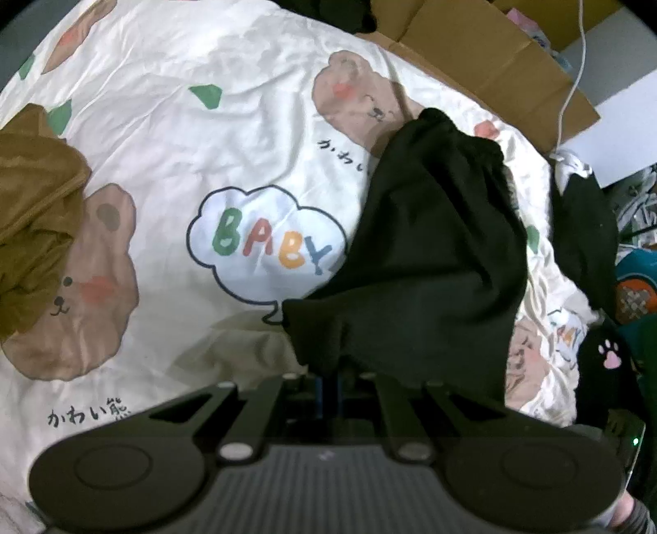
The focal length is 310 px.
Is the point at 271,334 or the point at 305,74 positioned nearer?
the point at 271,334

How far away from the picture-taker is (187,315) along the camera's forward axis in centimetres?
25.9

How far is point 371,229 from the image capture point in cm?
33.9

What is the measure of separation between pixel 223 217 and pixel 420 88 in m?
0.42

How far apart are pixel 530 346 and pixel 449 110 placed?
17.00 inches

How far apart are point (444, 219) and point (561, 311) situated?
331 millimetres

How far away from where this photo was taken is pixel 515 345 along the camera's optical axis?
38.8 cm

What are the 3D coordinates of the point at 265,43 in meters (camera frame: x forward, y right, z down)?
(0.349, -0.095, -0.380)

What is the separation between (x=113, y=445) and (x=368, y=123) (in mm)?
435

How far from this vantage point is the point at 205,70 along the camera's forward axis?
0.31 m

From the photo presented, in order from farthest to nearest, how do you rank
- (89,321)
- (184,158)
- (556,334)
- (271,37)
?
(556,334) > (271,37) > (184,158) > (89,321)

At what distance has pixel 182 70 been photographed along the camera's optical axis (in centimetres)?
29.8

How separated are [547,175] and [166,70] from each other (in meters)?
0.75

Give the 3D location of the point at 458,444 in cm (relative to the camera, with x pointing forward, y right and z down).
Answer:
(6.0, 3.1, 3.6)

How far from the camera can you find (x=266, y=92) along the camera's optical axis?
335 mm

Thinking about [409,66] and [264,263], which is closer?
[264,263]

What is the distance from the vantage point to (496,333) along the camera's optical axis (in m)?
0.35

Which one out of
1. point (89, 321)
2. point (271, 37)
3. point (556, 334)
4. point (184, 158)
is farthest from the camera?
point (556, 334)

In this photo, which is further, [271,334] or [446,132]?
[446,132]

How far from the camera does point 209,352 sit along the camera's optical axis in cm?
25.8

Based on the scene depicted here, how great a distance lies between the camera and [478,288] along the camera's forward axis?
34.4cm

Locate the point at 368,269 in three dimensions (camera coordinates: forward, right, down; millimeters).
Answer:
(318, 43, -21)

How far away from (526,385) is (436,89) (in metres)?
0.54
